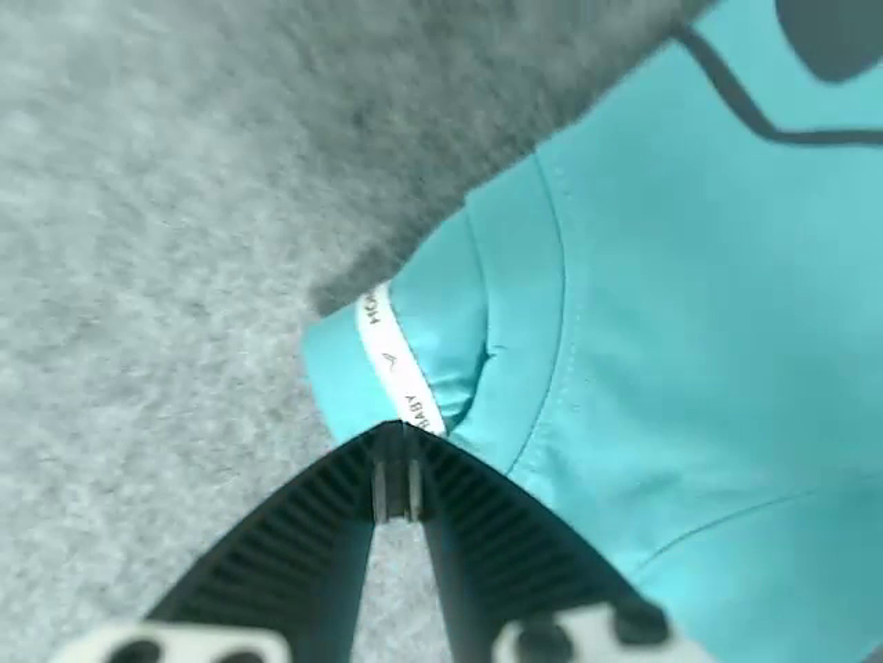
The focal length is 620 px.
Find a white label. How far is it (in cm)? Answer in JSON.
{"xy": [391, 363], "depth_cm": 17.4}
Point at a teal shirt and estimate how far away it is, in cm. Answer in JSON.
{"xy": [662, 344], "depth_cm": 16.7}
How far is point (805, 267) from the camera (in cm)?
16.8
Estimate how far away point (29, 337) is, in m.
0.18
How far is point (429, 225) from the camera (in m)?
0.17
